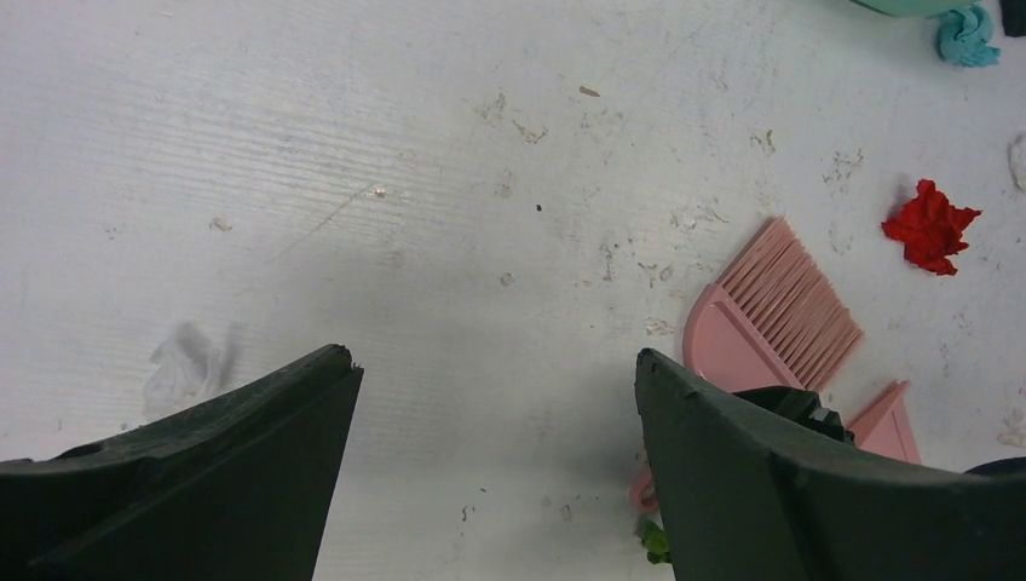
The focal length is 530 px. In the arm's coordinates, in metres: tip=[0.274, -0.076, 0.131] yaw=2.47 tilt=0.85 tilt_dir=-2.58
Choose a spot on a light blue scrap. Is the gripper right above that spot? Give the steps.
Light blue scrap: pixel (967, 29)
Where the gripper would land: (416, 307)
Error right in the image ~ 0.359 m
Error up in the image ~ 0.174 m
Image right, in the arm's axes = (cos(yaw), sin(yaw)) = (cos(2.47), sin(2.47)) = (-0.783, 0.622)
Image up, in the arm's axes = (-sin(yaw), cos(yaw)) = (-0.622, -0.783)
Move = error right * image right + error up * image up = 0.359 * (-0.783, 0.622) + 0.174 * (-0.622, -0.783) = (-0.389, 0.087) m
Goal = tip + move = (0.274, -0.076) + (-0.389, 0.087) = (-0.115, 0.011) m
Distance to move = sqrt((-0.389)**2 + 0.087**2) = 0.399 m
Lined up (within 0.02 m)? 0.399 >= 0.02, so no
